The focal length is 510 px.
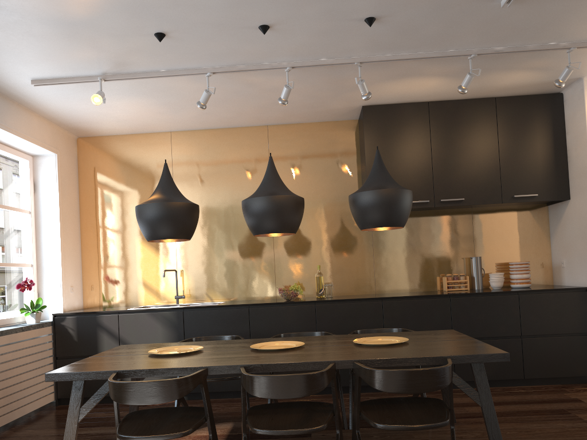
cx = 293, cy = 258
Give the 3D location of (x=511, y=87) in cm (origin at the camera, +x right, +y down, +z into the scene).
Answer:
(204, -160, 476)

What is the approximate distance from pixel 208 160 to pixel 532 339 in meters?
3.74

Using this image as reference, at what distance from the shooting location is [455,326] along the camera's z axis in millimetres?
4709

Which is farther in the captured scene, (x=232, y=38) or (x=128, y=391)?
(x=232, y=38)

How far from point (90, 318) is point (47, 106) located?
78.7 inches

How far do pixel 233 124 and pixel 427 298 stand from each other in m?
2.73

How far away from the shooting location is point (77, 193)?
5577 mm

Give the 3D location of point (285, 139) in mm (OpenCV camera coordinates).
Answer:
(-91, -1296, 5538)

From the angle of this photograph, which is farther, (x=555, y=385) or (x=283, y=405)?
(x=555, y=385)

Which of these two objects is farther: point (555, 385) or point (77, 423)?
point (555, 385)

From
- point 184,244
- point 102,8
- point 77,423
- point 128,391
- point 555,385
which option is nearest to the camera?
point 128,391

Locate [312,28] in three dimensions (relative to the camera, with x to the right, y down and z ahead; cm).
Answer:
(13, -154, 341)

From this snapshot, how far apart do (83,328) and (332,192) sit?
2.88 m

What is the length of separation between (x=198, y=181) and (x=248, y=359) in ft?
10.3

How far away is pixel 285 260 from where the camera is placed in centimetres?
550

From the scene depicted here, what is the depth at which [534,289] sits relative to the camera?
4794 millimetres

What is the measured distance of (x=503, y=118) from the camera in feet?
16.3

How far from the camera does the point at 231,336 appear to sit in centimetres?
419

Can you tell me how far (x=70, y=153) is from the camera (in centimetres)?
547

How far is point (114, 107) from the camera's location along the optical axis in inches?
186

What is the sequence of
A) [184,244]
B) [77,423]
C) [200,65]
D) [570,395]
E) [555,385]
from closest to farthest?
[77,423], [200,65], [570,395], [555,385], [184,244]

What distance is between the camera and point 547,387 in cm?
460

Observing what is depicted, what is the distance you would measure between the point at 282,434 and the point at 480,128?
3.80 m
